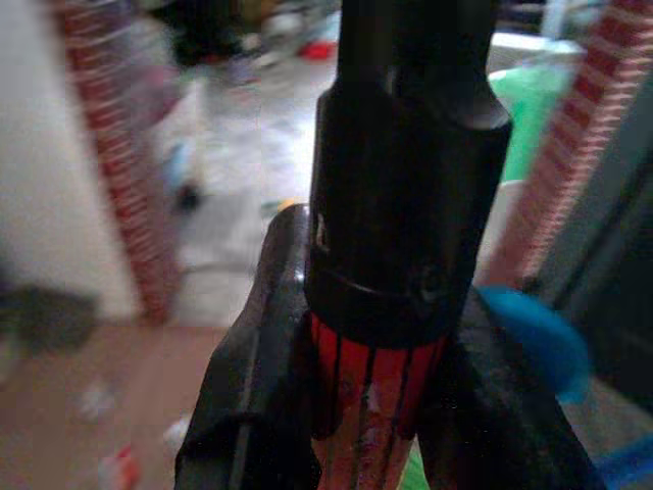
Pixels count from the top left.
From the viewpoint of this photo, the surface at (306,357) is 6.3 centimeters away.
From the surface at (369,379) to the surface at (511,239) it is 100.1 centimeters.
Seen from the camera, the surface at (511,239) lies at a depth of 96.9 centimeters.
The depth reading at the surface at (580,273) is 88.8 centimeters.
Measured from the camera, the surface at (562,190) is 79.4 centimeters away.
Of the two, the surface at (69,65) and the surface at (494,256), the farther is the surface at (494,256).
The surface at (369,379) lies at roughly 6.0 centimeters from the camera.
